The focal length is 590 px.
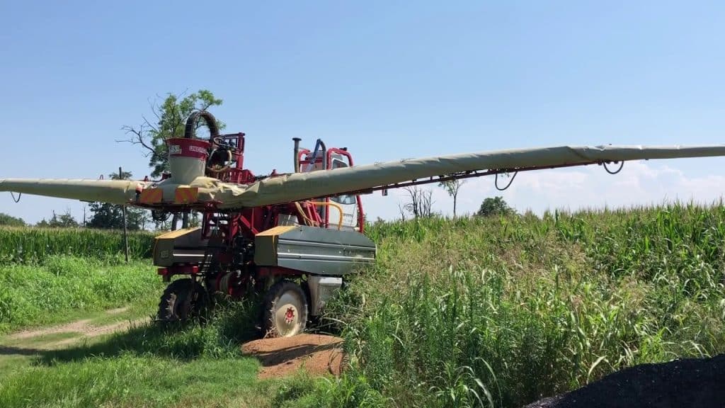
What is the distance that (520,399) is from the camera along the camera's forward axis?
4.79 m

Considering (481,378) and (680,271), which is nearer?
(481,378)

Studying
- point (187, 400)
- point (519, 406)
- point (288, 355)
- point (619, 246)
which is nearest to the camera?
point (519, 406)

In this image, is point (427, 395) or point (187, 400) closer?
point (427, 395)

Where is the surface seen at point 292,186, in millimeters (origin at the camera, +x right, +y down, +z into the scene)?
(-1011, -249, 8469)

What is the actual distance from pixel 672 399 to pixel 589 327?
116cm

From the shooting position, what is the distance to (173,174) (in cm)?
870

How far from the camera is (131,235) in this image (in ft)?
93.2

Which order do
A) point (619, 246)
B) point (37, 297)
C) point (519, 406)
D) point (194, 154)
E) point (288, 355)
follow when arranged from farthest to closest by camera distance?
point (37, 297)
point (619, 246)
point (194, 154)
point (288, 355)
point (519, 406)

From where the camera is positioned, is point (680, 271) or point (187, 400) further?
point (680, 271)

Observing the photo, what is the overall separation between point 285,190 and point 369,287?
6.08 feet

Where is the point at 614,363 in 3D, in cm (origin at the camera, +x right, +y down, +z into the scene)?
(212, 134, 498)

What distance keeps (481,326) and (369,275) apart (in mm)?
4791

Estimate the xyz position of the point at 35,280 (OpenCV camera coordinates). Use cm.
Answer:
(-863, 203, 1559)

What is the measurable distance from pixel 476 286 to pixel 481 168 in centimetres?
190

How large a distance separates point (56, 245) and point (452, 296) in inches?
839

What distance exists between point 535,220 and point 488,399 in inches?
415

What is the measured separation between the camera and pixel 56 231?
24766 mm

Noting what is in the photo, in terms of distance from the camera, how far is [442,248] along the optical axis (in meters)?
10.3

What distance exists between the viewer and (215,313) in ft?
30.3

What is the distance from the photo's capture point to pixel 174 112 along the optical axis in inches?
1273

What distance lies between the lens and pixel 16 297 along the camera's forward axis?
43.5ft

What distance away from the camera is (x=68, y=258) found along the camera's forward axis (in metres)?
20.8
